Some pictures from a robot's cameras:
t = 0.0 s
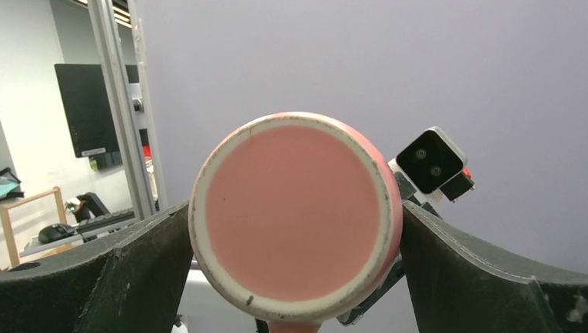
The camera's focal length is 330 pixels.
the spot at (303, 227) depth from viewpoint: 99 mm
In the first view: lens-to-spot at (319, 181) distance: 100 mm
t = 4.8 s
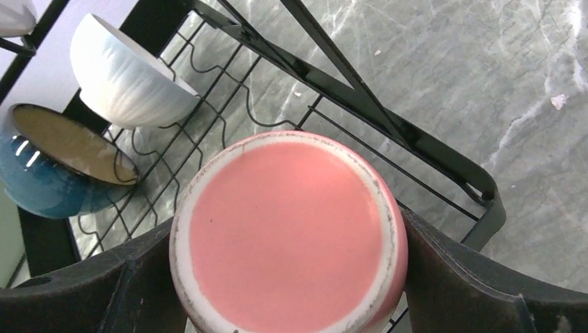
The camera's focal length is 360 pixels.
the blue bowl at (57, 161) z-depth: 313 mm
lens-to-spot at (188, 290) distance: 99 mm
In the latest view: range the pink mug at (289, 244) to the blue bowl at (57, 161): 289 mm
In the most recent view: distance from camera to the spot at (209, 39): 437 mm
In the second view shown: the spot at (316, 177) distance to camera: 110 mm
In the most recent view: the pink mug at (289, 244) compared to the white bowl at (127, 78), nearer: the pink mug
